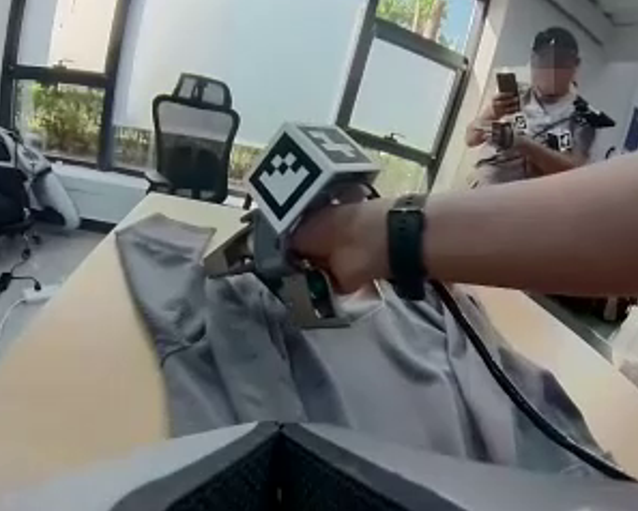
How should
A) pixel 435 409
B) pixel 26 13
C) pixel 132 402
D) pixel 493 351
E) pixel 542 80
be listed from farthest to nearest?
pixel 26 13 > pixel 542 80 > pixel 493 351 > pixel 435 409 > pixel 132 402

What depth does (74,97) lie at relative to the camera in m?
1.814

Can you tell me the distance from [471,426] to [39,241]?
217.4 cm

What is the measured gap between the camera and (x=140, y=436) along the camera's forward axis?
189mm

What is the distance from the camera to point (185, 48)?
190.4 cm

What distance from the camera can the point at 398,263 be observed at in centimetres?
22.7

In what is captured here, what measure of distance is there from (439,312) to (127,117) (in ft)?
7.885

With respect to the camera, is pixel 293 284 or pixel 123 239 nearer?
pixel 293 284

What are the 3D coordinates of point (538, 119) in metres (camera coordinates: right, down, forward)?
(0.898, -0.549, 1.164)

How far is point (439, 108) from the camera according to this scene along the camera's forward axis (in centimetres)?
245.1

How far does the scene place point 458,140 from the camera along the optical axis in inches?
94.34

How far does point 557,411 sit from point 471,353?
0.131 meters

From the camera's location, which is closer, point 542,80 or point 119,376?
point 119,376

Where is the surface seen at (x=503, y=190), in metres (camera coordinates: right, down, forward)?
(0.122, -0.043, 0.202)

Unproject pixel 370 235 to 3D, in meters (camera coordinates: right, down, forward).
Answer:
(0.037, -0.015, 0.234)

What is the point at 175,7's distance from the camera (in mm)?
1772

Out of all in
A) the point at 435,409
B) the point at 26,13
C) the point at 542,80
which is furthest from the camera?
the point at 26,13

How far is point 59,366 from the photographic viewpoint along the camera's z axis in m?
0.210

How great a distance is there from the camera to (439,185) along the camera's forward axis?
257.2 centimetres

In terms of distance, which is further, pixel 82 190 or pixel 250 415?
pixel 82 190

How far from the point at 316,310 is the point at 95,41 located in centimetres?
259.6

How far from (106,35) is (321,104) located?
5.304 feet

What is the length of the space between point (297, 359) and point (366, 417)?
0.270ft
